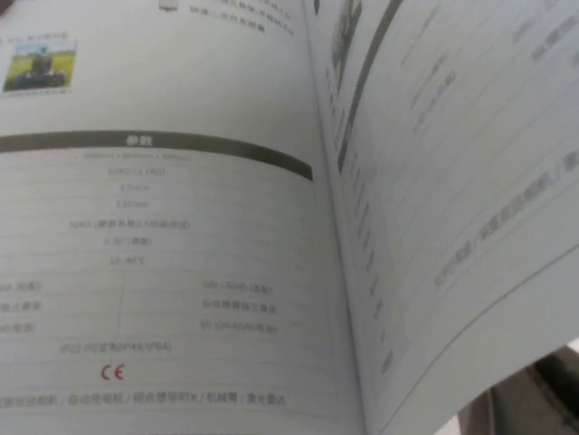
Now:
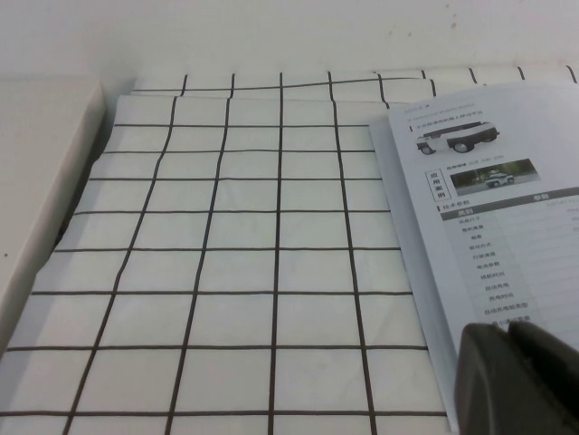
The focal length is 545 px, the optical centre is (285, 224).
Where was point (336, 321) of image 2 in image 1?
out of view
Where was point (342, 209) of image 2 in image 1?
out of view
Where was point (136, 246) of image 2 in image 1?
out of view
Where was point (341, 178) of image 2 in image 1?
out of view
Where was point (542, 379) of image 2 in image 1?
on the gripper
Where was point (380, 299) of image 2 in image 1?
out of view
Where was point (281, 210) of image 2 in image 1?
out of view
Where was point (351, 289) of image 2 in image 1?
out of view
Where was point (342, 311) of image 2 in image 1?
out of view
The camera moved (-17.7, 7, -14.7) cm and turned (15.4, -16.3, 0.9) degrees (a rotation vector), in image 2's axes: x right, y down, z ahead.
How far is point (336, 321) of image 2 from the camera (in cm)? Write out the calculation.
Match in image 1: out of view, so can't triangulate
Depth by eye ≈ 34.2 cm
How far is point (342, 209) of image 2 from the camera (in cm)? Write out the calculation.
Match in image 1: out of view, so can't triangulate
Depth by eye ≈ 39.9 cm
